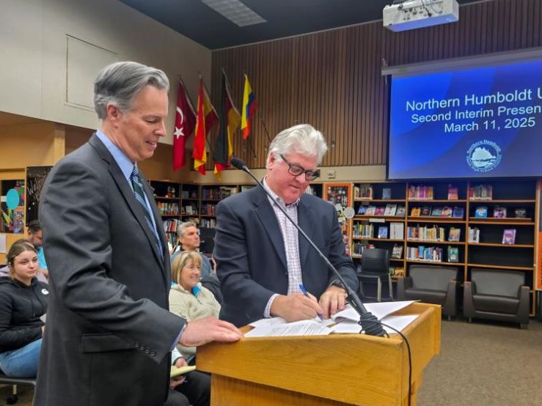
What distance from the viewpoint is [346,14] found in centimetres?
824

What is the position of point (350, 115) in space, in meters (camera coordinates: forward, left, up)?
(8.65, -1.49, 1.64)

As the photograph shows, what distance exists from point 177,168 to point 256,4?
3171 millimetres

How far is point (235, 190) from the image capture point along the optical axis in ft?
31.0

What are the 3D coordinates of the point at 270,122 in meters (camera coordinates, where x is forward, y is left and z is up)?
(9.43, 0.02, 1.64)

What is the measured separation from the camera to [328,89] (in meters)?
8.90

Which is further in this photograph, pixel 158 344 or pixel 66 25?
pixel 66 25

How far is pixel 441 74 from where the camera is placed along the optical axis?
7.59m

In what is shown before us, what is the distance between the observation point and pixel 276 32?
9.09 metres

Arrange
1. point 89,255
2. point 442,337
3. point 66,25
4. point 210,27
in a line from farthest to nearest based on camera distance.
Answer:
1. point 210,27
2. point 66,25
3. point 442,337
4. point 89,255

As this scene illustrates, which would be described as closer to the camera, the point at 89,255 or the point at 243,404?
the point at 89,255

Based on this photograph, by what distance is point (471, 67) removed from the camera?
738cm

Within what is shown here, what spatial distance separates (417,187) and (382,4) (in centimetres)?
312

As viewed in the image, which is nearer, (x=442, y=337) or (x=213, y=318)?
(x=213, y=318)

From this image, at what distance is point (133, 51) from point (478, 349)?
7034 mm

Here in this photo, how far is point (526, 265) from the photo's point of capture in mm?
7173

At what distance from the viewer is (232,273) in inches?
68.1

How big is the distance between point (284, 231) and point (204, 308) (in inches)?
62.2

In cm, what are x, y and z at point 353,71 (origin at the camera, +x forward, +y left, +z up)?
(868, -153, 246)

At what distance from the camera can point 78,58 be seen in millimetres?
6964

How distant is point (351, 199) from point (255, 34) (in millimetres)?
3850

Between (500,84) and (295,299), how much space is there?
7.10 metres

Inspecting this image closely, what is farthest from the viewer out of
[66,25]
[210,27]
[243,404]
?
[210,27]
